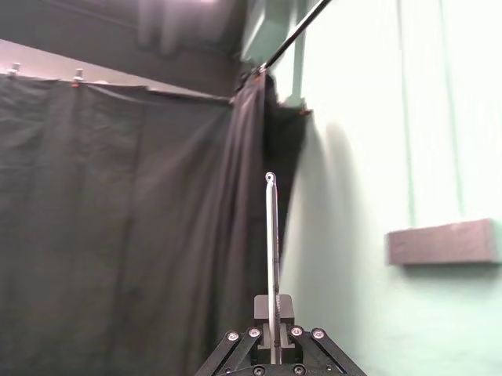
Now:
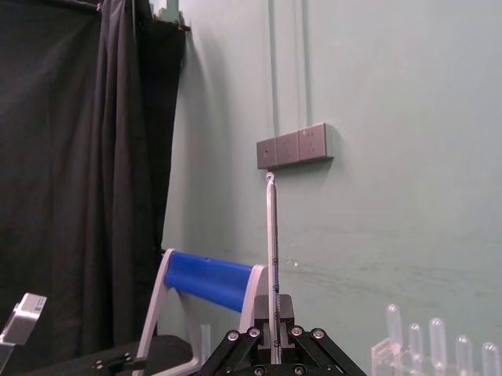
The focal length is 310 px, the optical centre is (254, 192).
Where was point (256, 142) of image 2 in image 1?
[387, 232]
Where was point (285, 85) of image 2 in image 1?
[424, 168]
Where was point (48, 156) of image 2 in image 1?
[174, 231]
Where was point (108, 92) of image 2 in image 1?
[232, 174]
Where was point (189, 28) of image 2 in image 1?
[310, 112]
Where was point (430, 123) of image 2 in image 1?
out of view
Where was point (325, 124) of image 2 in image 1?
[490, 220]
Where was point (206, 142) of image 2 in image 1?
[324, 225]
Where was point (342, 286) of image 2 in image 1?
out of view
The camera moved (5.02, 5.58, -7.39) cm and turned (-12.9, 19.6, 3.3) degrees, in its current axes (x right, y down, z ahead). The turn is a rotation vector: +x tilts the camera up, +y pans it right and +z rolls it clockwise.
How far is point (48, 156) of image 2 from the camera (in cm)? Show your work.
Match in image 1: (174, 231)
Lens distortion: small
Without the rotation = (174, 231) rotated by (12.9, -19.6, -3.3) degrees = (46, 170)
Parallax in y = 170 - 156 = 14 px
Pixels from centre = 170 - 192 = -22 px
Depth = (focal length × move down - pixels from centre × move ahead) / parallax = (310 × 5.58 - (-22) × (-7.39)) / 14 = (1729.8 - 162.58) / 14 = 1567.22 / 14 = 111.9 cm
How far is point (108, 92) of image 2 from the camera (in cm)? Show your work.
Match in image 1: (232, 174)
Lens distortion: small
Without the rotation = (232, 174) rotated by (12.9, -19.6, -3.3) degrees = (111, 101)
Parallax in y = 101 - 92 = 9 px, too small to triangulate
Estimated depth ≈ 106.3 cm
